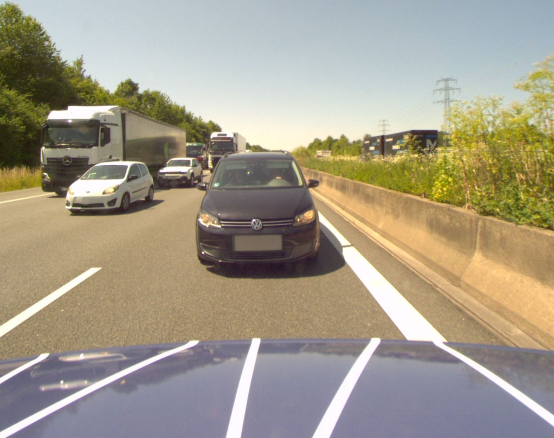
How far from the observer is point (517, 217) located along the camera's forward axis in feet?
12.7

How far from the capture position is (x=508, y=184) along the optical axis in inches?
176

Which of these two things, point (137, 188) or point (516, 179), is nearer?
point (516, 179)

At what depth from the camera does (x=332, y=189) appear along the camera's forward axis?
12.9 m

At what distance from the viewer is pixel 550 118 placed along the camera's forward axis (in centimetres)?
327

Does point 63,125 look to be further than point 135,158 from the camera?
No

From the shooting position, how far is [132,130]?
665 inches

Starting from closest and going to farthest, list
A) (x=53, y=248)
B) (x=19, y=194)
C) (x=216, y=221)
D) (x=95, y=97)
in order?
1. (x=216, y=221)
2. (x=53, y=248)
3. (x=19, y=194)
4. (x=95, y=97)

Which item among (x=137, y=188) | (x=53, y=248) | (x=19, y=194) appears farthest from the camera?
(x=19, y=194)

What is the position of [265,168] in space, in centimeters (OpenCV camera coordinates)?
(-21, -85, 581)

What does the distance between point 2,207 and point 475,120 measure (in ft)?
47.6

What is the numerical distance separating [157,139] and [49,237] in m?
14.5

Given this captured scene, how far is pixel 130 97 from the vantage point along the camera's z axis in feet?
188

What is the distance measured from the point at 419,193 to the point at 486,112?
221 cm

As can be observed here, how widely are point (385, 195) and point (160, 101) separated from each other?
234 ft

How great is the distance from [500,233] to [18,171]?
75.2 ft

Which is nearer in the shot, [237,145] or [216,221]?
[216,221]

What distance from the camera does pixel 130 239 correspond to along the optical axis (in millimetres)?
7422

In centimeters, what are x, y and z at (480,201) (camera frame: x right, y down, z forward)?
(244, -23, 444)

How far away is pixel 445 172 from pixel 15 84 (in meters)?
34.2

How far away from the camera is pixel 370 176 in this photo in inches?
368

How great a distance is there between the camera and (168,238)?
7.48 meters

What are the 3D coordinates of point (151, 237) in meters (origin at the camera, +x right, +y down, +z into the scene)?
(-2.69, 0.37, 7.49)
